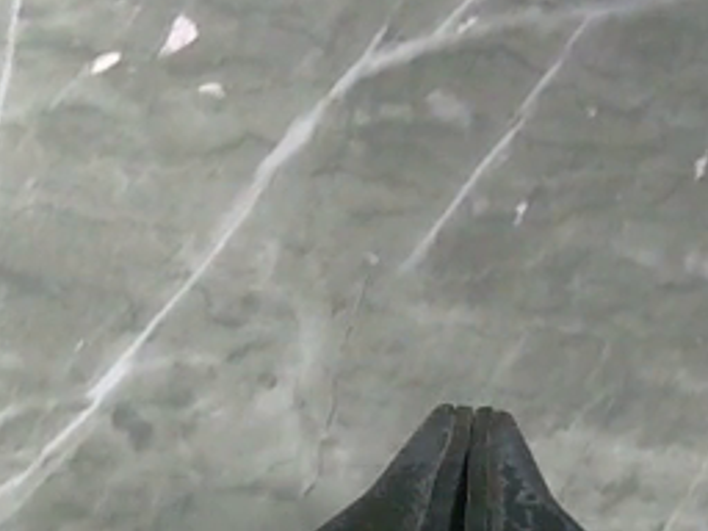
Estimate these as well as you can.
Report the depth value at the spot at pixel 106,297. I need it in inches.
Roughly 7.6in.
Depth of the spot at pixel 643,336 from the viewer? I need it in inches.
Roughly 8.3in.
depth from camera for the spot at pixel 164,12
I need it in inches.
Roughly 7.5in.
How far from the spot at pixel 128,156 is the spot at pixel 197,78? I need it in inches.
Roughly 0.7in.
Camera distance of the spot at pixel 128,156? I need it in inches.
Roughly 7.5in.
